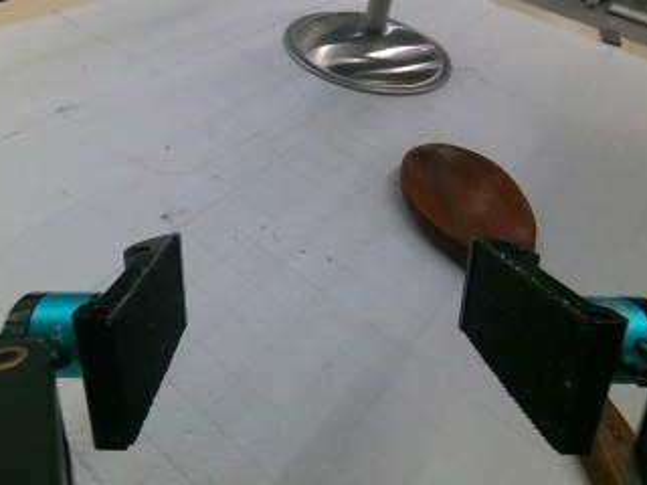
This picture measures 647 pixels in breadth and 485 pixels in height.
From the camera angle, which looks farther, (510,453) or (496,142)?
(496,142)

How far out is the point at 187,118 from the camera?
285mm

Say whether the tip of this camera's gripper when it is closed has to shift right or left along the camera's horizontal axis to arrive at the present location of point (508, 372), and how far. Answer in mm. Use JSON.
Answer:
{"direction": "right", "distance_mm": 39}

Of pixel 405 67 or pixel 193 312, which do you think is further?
pixel 405 67

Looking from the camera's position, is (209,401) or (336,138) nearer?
(209,401)

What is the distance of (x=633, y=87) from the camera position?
0.438 meters

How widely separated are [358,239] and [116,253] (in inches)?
4.94

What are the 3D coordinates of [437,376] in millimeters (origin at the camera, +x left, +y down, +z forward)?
(-49, 59, 197)

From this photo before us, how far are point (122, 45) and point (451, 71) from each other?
0.910 ft

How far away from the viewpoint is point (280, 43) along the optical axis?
0.376 metres

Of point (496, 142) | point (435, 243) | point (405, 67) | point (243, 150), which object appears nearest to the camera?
point (435, 243)

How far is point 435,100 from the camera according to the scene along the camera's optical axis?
35.8 cm

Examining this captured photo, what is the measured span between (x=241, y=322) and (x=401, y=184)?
0.409 ft

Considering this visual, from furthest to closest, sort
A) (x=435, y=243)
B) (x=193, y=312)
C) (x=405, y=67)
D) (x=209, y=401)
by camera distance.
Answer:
(x=405, y=67)
(x=435, y=243)
(x=193, y=312)
(x=209, y=401)

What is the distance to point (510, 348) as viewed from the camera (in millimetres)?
93

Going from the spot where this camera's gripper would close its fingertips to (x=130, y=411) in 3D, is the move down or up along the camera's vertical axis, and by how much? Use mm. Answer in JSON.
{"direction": "down", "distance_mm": 21}

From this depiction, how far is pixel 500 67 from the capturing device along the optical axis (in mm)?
418

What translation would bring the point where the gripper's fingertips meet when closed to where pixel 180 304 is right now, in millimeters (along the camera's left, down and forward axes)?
(35, 8, -6)

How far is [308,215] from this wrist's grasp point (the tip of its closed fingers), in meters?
0.135

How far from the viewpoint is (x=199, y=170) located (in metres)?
0.254

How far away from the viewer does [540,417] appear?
0.278ft

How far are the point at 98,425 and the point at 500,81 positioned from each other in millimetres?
417

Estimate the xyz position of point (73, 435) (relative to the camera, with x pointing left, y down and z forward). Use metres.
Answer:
(0.091, 0.070, 0.151)

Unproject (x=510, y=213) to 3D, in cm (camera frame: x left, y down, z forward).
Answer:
(-10.5, -1.7, 26.0)

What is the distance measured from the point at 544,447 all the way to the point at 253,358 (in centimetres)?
12.4

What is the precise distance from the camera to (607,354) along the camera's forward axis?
7.4 centimetres

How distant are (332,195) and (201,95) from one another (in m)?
0.127
